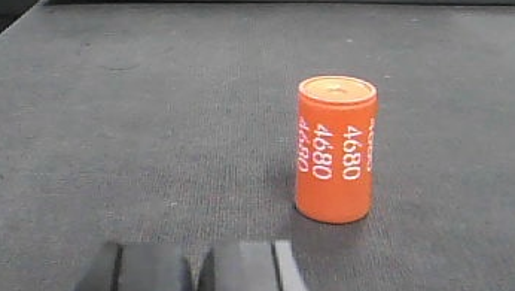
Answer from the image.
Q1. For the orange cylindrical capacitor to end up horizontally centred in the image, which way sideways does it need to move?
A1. left

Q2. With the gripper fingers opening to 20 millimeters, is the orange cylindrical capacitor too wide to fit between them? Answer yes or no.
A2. Yes.

